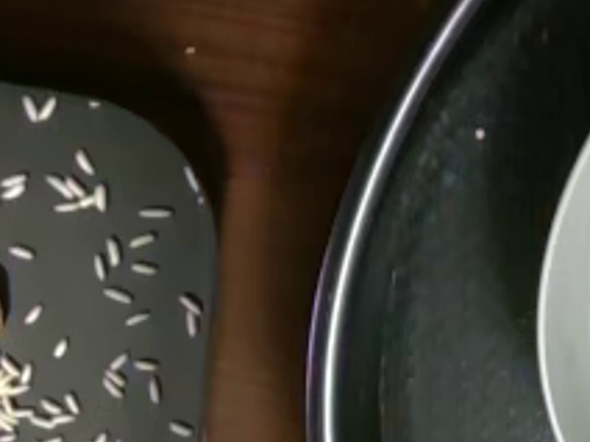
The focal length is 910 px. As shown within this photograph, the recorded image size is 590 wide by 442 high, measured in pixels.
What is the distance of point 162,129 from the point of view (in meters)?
0.218

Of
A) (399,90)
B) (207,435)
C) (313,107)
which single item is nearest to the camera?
(399,90)

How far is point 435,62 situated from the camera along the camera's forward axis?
179 mm

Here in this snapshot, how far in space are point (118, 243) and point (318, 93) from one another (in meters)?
0.063

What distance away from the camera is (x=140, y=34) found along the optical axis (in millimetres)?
211

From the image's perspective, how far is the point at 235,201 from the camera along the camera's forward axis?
8.68 inches

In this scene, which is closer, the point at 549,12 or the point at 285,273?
the point at 549,12

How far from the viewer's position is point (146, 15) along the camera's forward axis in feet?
0.687

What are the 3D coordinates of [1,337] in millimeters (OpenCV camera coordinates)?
(-76, 31, 242)

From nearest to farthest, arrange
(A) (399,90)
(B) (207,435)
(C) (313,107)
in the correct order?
(A) (399,90)
(C) (313,107)
(B) (207,435)

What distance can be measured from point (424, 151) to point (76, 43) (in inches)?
3.29

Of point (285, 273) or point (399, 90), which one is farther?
point (285, 273)

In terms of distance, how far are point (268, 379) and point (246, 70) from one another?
8.0cm

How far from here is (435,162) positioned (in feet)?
0.665

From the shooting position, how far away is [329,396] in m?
0.208

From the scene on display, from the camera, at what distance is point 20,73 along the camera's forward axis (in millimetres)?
220

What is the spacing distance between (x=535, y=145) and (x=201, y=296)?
0.292 ft

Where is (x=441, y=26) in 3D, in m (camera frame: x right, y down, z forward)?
(0.029, -0.038, 0.176)

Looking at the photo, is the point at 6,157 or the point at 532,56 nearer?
the point at 532,56

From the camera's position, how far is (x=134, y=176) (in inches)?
8.66

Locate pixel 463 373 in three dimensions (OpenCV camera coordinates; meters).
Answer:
(0.042, 0.038, 0.222)

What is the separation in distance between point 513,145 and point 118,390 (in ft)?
0.397

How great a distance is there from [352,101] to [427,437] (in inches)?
3.50
